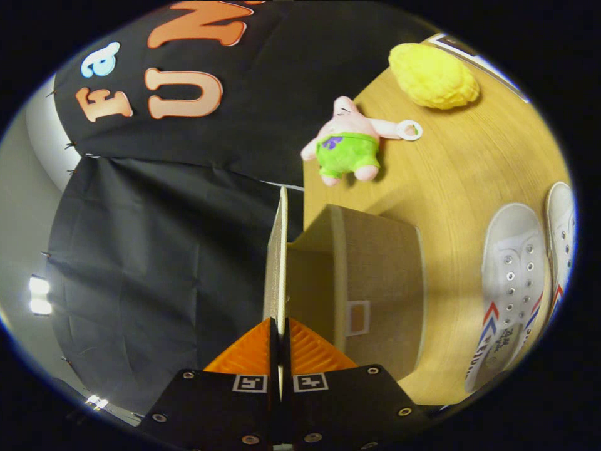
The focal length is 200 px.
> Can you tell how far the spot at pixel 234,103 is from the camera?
Somewhere near 58.0 centimetres.
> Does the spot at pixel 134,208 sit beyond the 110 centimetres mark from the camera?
No
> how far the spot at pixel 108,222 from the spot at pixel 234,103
They're about 85.9 centimetres apart.
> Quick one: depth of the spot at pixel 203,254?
The spot at pixel 203,254 sits about 79.6 centimetres away.
